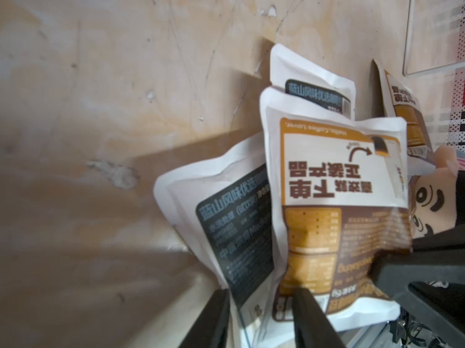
Compute the distance along the gripper's forward axis from the finger tips to the dark grey pouch at pixel (233, 230).
about 17 millimeters

From the gripper's perspective, how far above or below its aim is the brown-orange pouch at pixel (329, 191)?
up: 41 millimeters

How far into the scene is the brown-orange pouch at pixel (329, 191), counting from the camera?
about 97 millimeters

